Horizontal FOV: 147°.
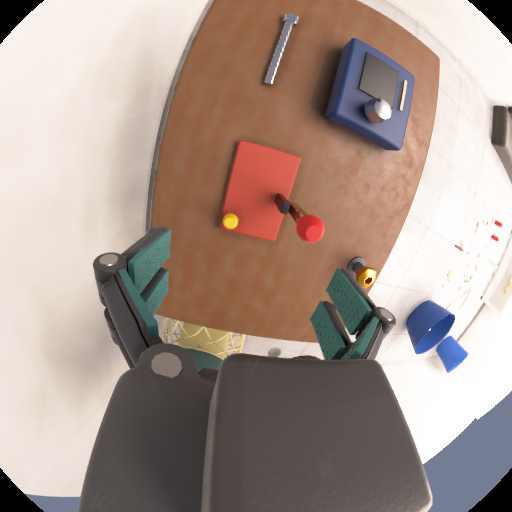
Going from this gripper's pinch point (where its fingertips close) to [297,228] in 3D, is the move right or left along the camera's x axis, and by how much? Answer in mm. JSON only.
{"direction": "right", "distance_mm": 51}

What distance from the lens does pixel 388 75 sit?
0.204 metres

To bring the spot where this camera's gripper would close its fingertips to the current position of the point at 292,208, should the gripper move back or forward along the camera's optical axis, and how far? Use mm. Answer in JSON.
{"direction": "forward", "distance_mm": 152}

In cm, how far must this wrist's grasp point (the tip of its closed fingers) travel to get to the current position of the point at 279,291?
35.9

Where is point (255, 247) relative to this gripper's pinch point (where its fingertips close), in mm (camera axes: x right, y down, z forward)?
(3, -35, 292)

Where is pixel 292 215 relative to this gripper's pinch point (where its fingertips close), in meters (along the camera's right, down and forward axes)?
(0.057, -0.075, 0.144)

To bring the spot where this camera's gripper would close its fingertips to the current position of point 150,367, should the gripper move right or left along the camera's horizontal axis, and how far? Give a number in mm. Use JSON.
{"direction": "left", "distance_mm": 22}

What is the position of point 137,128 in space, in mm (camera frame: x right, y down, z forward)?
(-573, -617, 711)

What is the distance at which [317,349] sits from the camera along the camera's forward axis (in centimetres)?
180.5

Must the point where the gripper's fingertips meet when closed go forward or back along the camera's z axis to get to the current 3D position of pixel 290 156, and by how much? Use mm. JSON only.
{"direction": "forward", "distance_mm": 197}

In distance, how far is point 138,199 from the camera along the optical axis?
0.988m

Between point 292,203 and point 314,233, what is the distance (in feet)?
0.366

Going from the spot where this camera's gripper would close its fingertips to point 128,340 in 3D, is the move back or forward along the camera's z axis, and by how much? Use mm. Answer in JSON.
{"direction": "back", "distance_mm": 85}

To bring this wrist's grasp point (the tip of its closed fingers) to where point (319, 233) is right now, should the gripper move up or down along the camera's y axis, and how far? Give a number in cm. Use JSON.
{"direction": "up", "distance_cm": 4.2}

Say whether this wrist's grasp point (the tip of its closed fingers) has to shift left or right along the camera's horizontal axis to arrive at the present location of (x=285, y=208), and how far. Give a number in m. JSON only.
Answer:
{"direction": "right", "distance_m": 0.049}

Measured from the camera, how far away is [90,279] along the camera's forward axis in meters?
0.669

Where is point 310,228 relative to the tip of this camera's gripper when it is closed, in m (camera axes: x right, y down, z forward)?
(0.063, -0.047, 0.072)

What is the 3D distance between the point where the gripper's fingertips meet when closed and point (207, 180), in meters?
0.291
